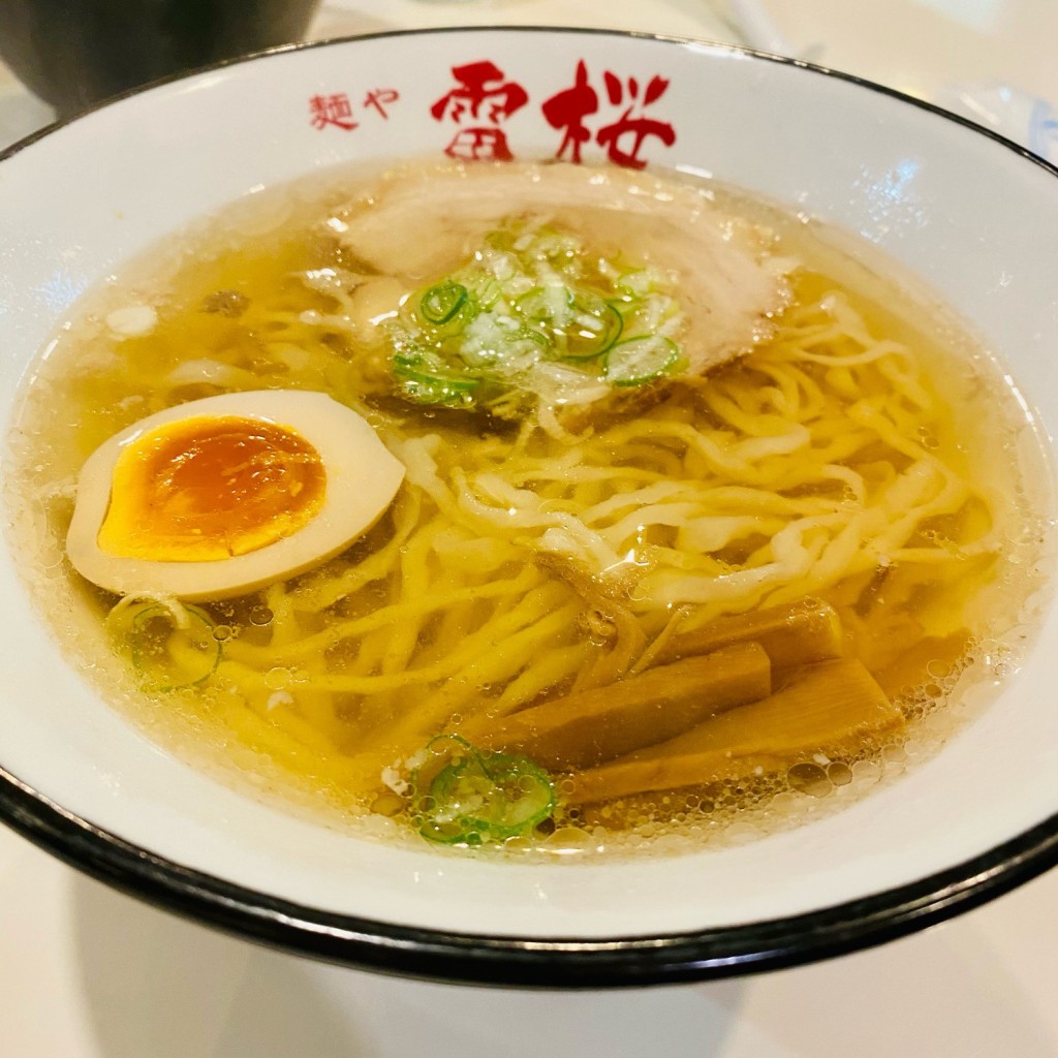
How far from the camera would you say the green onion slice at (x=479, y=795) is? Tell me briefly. Maybe 18.4 cm.
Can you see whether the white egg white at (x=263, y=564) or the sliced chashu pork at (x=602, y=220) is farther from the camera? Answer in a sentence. My answer is the sliced chashu pork.
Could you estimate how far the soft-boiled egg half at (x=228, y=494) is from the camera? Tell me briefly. 20.8 cm from the camera.
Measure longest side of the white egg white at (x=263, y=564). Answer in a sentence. It's about 5.4 cm long.
